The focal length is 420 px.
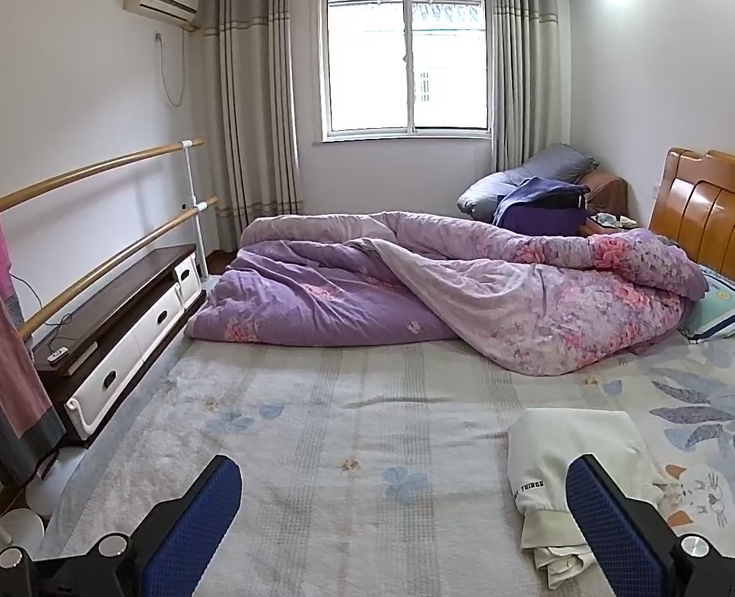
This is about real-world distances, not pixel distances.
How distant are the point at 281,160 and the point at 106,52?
1.707 meters

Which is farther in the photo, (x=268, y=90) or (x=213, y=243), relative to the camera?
(x=213, y=243)

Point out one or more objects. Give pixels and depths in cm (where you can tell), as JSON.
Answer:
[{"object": "rumpled purple floral quilt", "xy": [442, 291], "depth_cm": 111.8}, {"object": "bed", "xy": [350, 516], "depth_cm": 62.0}, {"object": "cream-white folded garment", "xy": [572, 455]}, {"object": "low cabinet", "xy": [125, 332], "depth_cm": 173.3}]

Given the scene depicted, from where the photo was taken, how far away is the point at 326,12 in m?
2.864

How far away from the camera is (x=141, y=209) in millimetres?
2411

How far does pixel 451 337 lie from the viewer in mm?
1118

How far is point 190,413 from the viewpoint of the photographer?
868 millimetres

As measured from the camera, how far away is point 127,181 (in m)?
2.228

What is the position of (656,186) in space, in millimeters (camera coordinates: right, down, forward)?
(1618, -690, 1881)

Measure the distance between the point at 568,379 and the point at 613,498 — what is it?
96.5 centimetres

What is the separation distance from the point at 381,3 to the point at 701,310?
3.287 meters

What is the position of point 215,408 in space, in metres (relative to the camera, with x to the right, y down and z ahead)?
(-0.352, 0.245, 0.882)

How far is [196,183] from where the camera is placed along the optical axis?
3.121 metres

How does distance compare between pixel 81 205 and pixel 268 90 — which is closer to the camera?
pixel 81 205

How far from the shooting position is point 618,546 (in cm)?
6.3

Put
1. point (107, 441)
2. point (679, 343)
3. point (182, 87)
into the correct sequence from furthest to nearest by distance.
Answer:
point (182, 87) → point (679, 343) → point (107, 441)

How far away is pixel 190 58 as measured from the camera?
2802 mm

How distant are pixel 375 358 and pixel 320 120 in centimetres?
268.3
